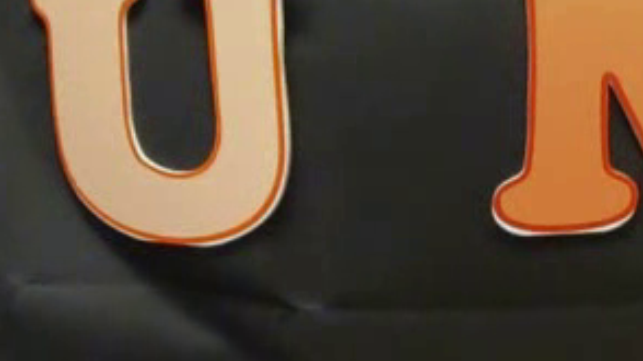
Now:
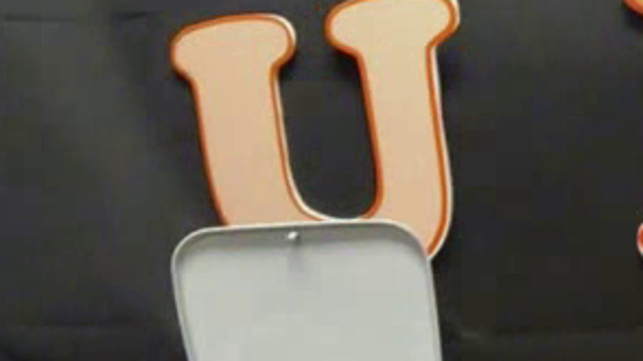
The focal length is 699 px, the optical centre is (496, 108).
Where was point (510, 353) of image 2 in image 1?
[349, 328]
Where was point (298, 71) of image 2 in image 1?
[147, 9]
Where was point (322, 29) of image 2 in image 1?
out of view
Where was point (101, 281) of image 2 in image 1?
out of view
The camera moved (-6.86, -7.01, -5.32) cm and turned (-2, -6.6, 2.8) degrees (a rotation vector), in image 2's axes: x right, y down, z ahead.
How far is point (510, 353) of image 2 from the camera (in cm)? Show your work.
In image 1: (349, 328)
Lens distortion: too large to triangulate
Depth ≈ 68.1 cm
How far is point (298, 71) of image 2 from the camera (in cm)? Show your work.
In image 1: (147, 9)
Lens distortion: too large to triangulate
Depth ≈ 71.6 cm
